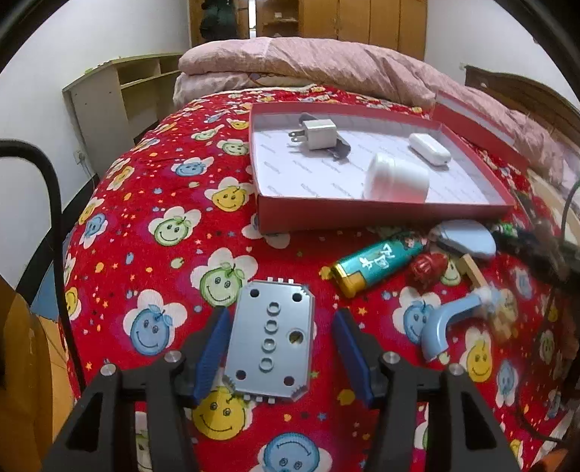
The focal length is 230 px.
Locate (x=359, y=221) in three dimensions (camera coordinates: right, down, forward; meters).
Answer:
(0.046, -0.010, 0.150)

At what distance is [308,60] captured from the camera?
1.989 ft

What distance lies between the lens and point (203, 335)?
8.5 centimetres

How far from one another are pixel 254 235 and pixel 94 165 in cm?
151.1

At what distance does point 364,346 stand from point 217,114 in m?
0.347

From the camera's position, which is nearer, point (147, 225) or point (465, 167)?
point (147, 225)

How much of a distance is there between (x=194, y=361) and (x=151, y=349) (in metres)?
0.052

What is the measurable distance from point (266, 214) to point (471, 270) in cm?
15.4

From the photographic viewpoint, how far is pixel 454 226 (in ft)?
0.504

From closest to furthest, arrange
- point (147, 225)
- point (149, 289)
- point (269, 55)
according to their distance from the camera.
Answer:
point (149, 289) → point (147, 225) → point (269, 55)

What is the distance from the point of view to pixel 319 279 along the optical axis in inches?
5.38

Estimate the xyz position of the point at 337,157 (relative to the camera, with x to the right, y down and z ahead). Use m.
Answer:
(0.047, -0.077, 0.215)

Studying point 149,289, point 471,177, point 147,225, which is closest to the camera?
point 149,289

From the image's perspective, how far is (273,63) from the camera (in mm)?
589

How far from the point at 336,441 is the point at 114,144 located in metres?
1.461

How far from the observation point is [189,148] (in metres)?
0.223

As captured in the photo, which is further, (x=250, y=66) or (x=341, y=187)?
(x=250, y=66)

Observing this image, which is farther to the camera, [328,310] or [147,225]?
[147,225]

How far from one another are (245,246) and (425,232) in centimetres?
13.0

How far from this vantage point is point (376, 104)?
1.521 ft

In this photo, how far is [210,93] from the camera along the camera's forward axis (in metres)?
0.632

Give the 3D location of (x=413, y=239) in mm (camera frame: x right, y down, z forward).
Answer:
(87, 1, 147)

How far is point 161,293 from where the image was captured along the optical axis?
0.393 feet
